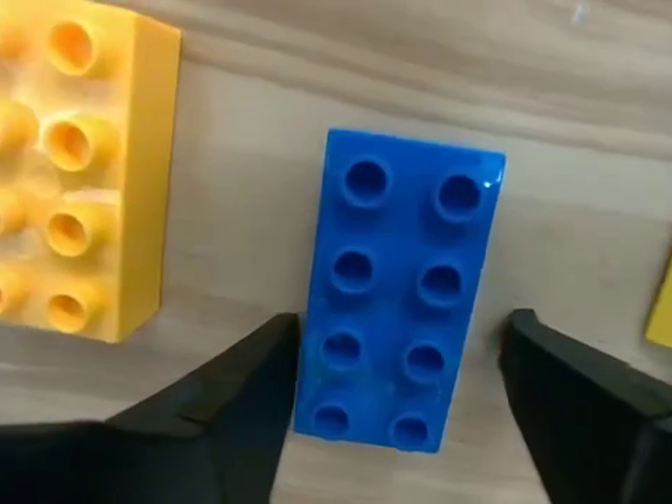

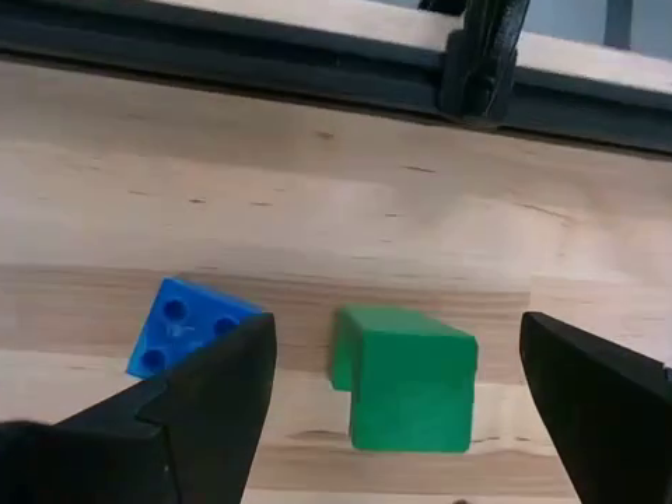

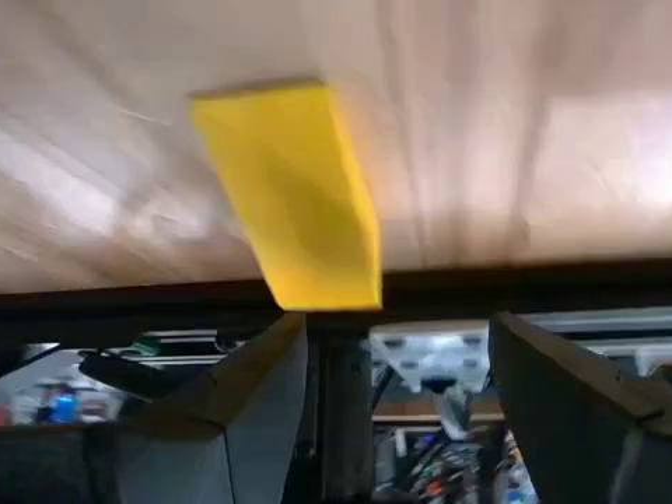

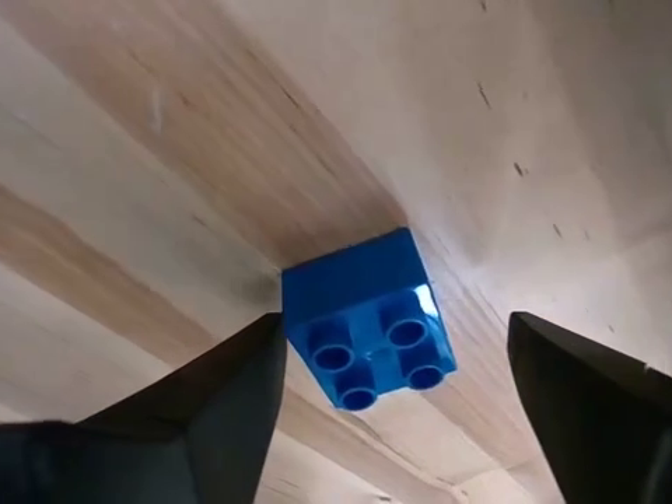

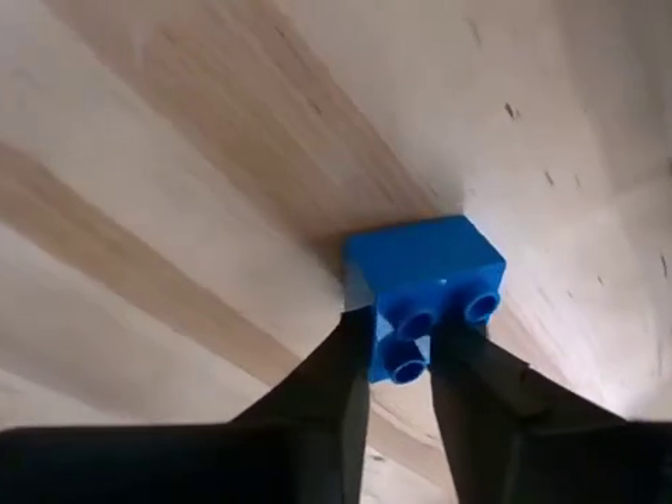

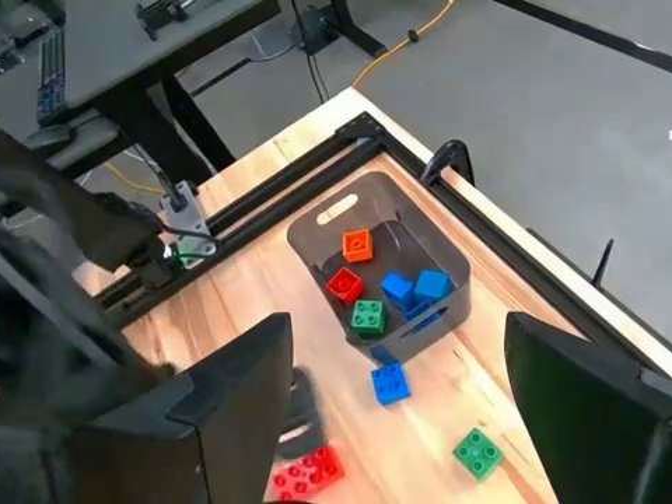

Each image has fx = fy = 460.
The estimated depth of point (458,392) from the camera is forty-four centimetres.
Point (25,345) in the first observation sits twelve centimetres from the camera.
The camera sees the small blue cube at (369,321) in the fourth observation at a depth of nine centimetres.
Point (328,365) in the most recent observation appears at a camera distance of fifty-one centimetres.
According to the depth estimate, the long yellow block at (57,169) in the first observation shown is nine centimetres from the camera.
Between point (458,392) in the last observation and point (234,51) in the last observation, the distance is two hundred eighty-nine centimetres.
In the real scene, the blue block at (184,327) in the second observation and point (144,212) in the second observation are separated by five centimetres, point to point.
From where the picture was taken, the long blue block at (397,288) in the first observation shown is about nine centimetres away.
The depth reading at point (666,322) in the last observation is one hundred sixteen centimetres.
